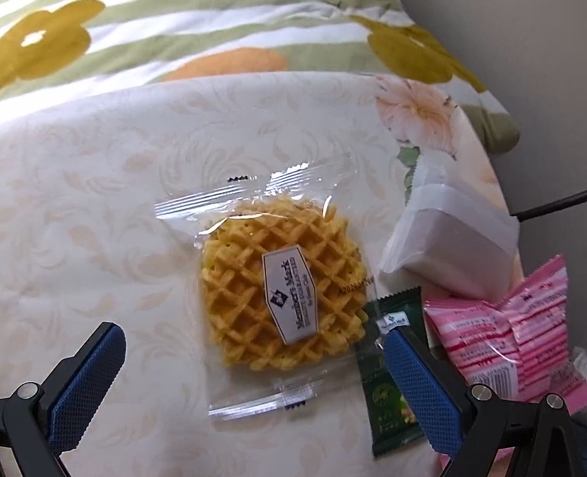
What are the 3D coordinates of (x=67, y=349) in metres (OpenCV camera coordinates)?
(-0.126, 0.064, 0.131)

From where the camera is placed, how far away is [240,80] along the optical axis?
0.203 metres

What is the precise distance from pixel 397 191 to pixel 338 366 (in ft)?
0.415

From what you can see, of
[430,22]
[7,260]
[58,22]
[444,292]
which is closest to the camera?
[7,260]

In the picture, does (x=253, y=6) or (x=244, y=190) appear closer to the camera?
(x=244, y=190)

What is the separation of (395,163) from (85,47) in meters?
0.566

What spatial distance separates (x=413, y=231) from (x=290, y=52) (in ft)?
1.196

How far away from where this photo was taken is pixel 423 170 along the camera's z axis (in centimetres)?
20.2

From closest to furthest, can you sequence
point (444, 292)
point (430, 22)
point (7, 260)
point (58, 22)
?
1. point (7, 260)
2. point (444, 292)
3. point (58, 22)
4. point (430, 22)

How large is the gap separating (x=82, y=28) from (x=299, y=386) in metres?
0.684

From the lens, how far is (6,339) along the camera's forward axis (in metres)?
0.117

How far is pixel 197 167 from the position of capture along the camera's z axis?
0.181 meters

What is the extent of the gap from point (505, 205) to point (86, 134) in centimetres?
32.5

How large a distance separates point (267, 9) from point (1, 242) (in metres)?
0.609

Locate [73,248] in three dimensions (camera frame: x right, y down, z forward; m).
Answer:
(-0.129, 0.006, 0.147)

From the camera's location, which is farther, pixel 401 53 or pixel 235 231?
pixel 401 53

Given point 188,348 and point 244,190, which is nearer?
point 188,348

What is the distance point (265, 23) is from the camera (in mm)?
469

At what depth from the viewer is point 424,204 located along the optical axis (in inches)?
7.36

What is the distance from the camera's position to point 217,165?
0.184 m

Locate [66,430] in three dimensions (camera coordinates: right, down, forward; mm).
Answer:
(-59, 52, 53)

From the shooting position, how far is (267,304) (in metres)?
0.141

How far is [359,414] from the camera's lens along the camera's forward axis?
0.167 metres
